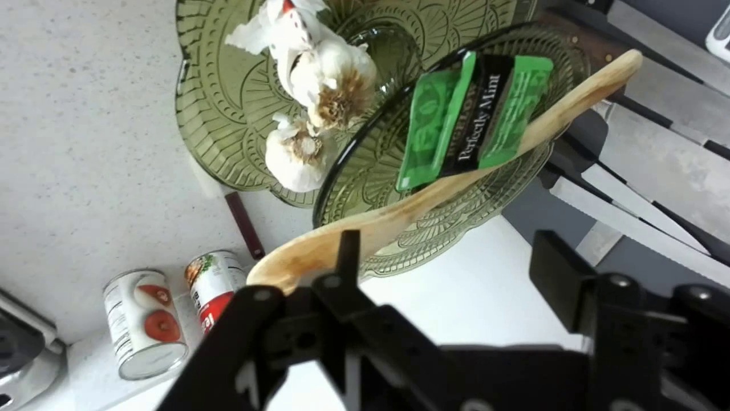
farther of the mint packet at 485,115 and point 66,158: Point 66,158.
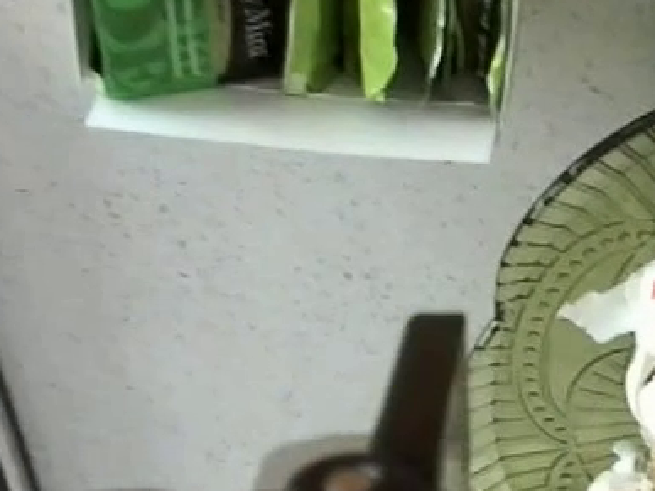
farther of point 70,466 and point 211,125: Point 70,466.
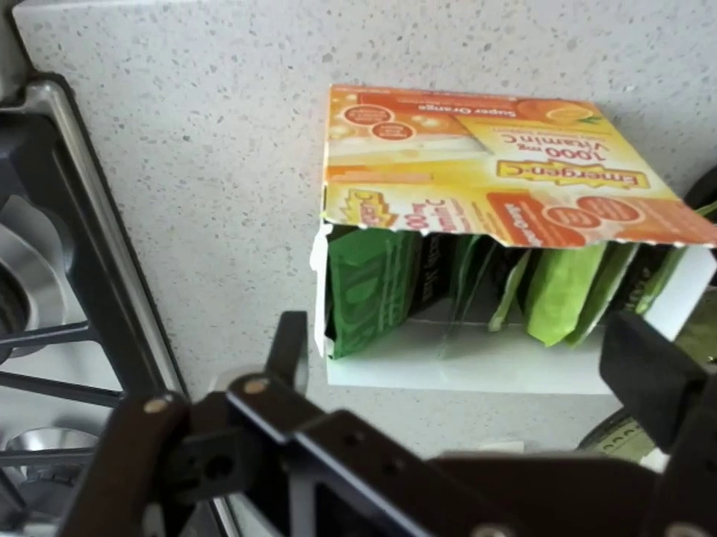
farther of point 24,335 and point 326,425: Point 24,335.
